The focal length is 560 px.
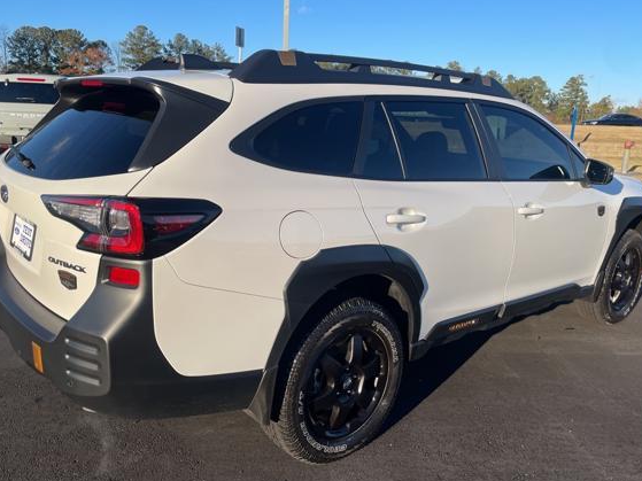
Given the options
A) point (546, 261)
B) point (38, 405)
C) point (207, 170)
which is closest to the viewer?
point (207, 170)

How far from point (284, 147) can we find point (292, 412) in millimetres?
1170

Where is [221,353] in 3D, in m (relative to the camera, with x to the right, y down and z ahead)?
(-0.39, 0.44, 2.20)

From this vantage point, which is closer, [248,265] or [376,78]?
[248,265]

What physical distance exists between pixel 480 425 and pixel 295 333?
1355mm

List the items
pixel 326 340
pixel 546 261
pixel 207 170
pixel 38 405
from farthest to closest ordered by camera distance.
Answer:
pixel 546 261
pixel 38 405
pixel 326 340
pixel 207 170

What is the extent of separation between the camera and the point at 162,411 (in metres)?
2.20

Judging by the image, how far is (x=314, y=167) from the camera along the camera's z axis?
250 centimetres

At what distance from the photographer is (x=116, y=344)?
6.55 feet

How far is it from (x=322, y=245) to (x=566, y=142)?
8.10 ft

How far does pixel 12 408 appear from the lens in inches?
119

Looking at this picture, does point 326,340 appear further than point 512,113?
No

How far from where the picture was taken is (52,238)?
221cm

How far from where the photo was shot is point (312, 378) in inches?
102

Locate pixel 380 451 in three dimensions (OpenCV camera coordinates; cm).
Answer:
(30, 107, 286)

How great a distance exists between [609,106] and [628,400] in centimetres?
7519

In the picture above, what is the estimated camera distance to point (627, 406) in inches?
135

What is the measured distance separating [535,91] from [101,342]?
80810mm

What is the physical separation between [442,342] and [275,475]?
120 cm

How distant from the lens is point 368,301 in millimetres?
2695

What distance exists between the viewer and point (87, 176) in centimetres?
219

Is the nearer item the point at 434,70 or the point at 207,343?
the point at 207,343

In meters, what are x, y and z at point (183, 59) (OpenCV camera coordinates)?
(-0.74, -0.97, 2.95)
